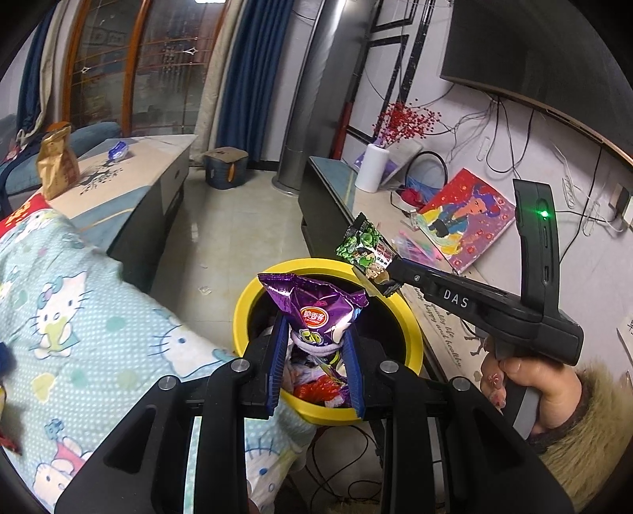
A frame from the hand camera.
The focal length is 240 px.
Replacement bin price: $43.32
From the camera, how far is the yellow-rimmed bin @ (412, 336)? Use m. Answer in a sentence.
From the viewpoint of this photo, the yellow-rimmed bin @ (412, 336) is 0.329 m away.
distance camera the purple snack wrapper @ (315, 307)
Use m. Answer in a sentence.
From where the picture was taken, the purple snack wrapper @ (315, 307) is about 0.119 m away.
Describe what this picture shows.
Hand-held grippers hold snack wrappers over a bin of rubbish in a living room with a patterned cover, low tables and a wall-mounted TV.
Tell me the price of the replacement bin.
$43.32
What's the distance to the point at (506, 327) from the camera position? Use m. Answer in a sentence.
The point at (506, 327) sits 0.100 m from the camera.
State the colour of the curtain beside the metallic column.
Dark blue
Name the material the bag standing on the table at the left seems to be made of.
Brown paper
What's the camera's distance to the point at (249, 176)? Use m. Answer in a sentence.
The estimated depth of the point at (249, 176) from the camera is 1.863 m.
